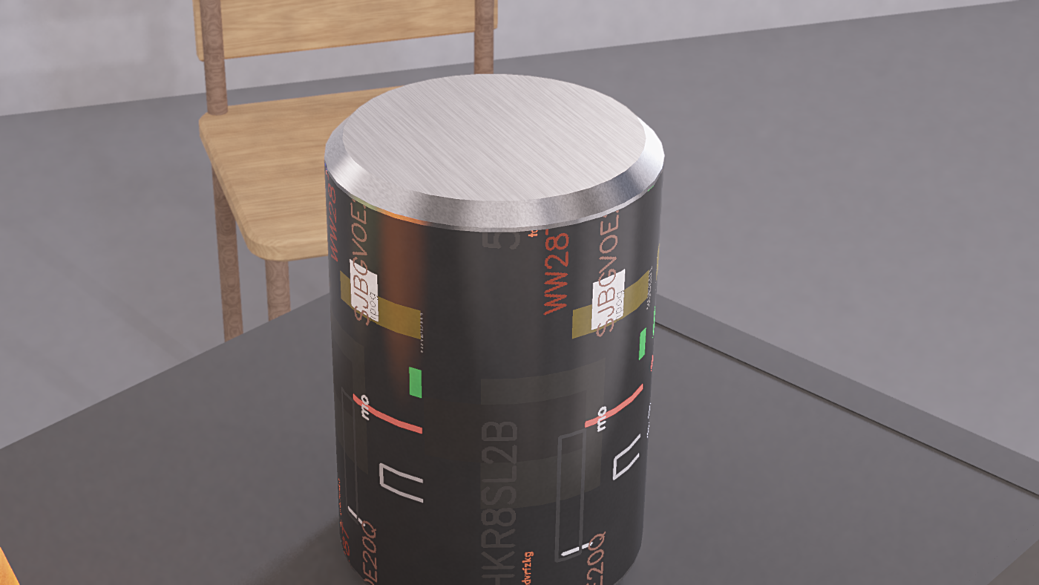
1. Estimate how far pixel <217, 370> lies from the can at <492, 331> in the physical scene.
approx. 16.1 centimeters
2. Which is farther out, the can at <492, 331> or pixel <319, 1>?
pixel <319, 1>
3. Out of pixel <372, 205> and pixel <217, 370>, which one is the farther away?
pixel <217, 370>
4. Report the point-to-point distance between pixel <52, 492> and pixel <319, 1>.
approx. 209.6 centimeters
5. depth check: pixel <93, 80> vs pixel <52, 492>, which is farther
pixel <93, 80>
